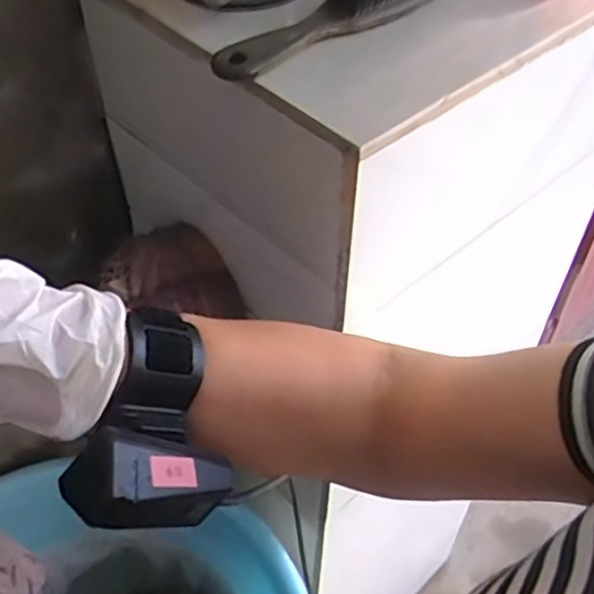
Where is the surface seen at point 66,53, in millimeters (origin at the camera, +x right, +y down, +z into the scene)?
(-170, -180, 498)

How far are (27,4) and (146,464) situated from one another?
1.135ft

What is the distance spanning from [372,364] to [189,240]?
0.735 ft

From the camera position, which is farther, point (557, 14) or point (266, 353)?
point (557, 14)

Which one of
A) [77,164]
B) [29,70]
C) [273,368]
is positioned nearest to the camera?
[273,368]

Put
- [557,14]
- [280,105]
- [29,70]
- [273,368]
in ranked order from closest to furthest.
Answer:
[273,368], [280,105], [557,14], [29,70]

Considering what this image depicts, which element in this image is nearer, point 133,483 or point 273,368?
point 133,483

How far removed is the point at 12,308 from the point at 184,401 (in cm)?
8.6

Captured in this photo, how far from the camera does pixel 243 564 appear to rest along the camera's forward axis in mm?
718

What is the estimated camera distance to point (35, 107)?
50.6 cm

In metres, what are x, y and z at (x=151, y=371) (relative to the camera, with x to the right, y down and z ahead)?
(-0.061, 0.031, 0.292)

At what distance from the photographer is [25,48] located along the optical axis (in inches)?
18.80

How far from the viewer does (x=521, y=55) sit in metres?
0.392

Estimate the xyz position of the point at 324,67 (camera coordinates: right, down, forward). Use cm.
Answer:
(1.5, -12.9, 38.1)

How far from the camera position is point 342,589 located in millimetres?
1255

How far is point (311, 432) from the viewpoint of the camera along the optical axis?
0.342 metres

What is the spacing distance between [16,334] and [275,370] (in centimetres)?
12.2

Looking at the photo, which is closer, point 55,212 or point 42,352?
point 42,352

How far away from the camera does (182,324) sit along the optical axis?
1.029 ft

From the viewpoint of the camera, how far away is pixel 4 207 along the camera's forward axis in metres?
0.537

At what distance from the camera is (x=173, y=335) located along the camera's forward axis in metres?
0.306

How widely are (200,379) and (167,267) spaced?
0.717ft

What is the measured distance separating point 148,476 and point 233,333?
0.273 ft
